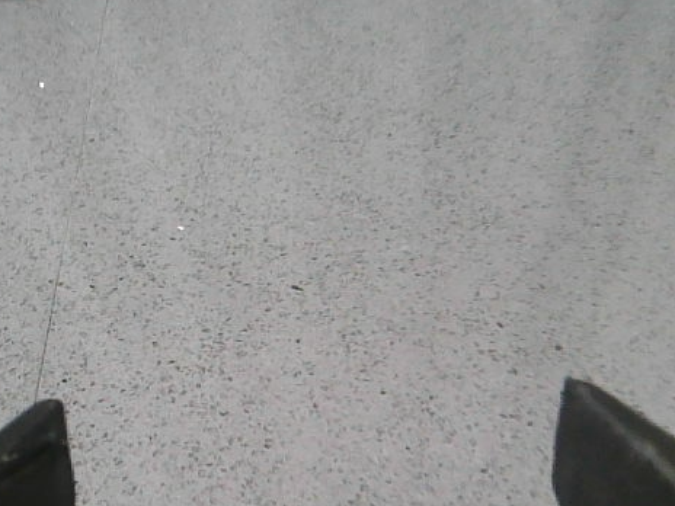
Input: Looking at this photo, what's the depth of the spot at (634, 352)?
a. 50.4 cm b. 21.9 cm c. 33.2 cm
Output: c. 33.2 cm
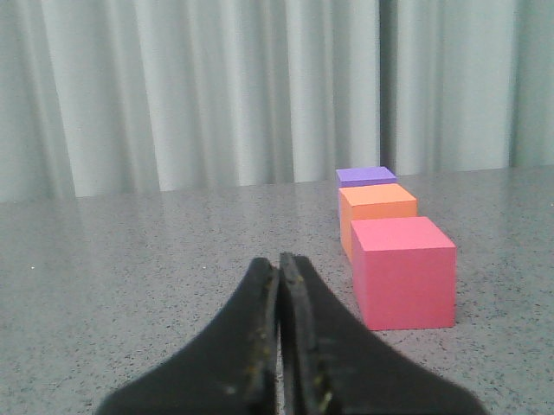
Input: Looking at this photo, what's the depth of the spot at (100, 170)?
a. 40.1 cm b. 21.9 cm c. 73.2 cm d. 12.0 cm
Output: c. 73.2 cm
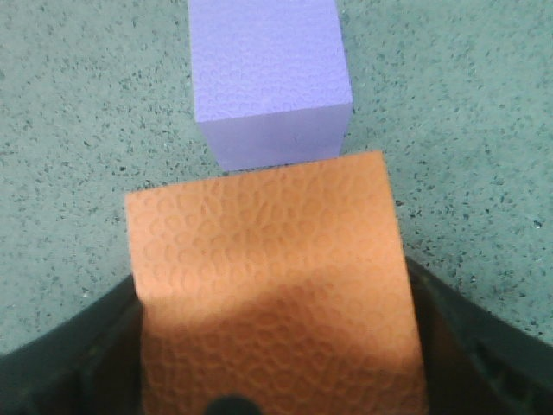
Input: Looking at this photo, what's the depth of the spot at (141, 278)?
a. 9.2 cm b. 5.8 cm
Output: a. 9.2 cm
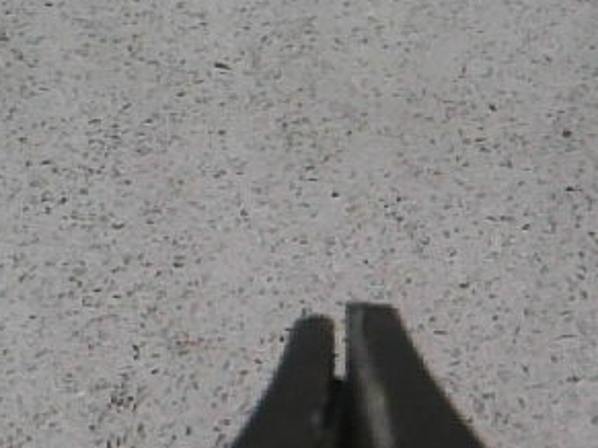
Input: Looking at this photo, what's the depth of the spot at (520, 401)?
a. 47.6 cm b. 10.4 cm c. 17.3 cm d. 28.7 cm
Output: d. 28.7 cm
